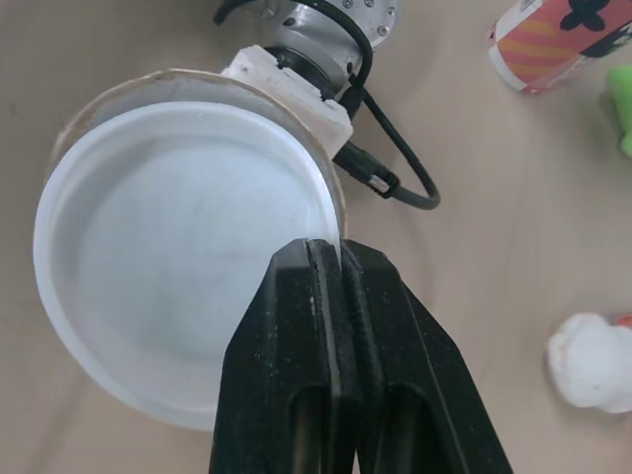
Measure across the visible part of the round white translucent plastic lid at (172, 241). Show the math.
Real size ≈ 7.0 cm
Edge pixels: (85, 369), (258, 115)
Size in pixels = √((258 - 85)² + (369 - 115)²) = 307 px
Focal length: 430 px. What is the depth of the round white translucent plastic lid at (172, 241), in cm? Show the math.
Depth = focal length × real size / size in pixels = 430 × 7.0 / 307 = 9.8 cm
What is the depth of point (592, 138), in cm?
34.7
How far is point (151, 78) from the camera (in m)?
0.111
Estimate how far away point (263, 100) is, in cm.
11.0
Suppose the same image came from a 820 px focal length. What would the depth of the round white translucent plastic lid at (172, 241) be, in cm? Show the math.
Depth = focal length × real size / size in pixels = 820 × 7.0 / 307 = 18.7 cm
